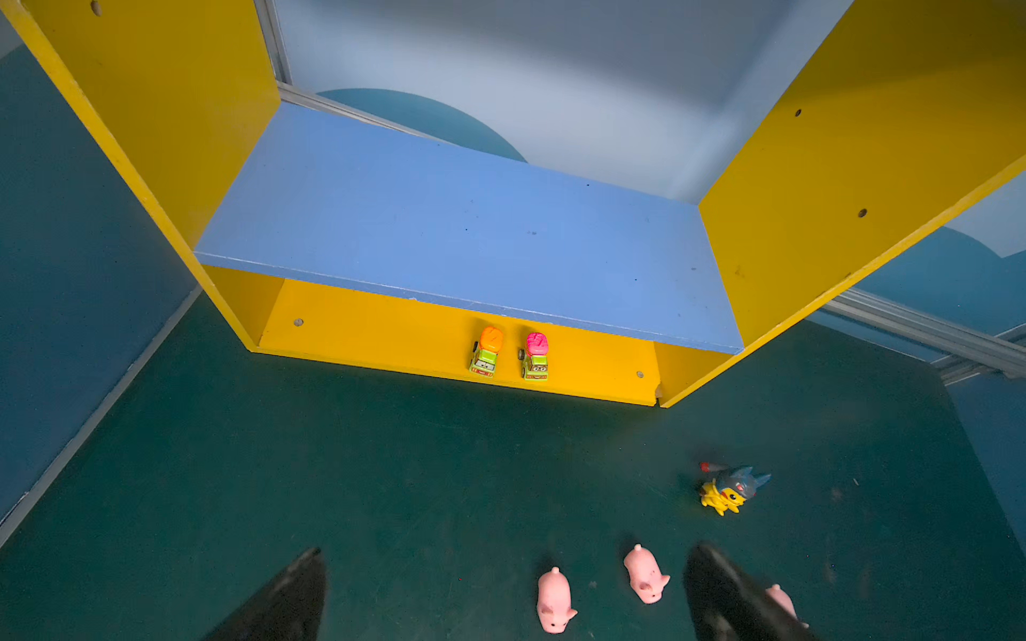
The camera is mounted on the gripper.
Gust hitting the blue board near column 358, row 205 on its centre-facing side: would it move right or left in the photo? left
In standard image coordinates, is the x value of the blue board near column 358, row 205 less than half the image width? yes
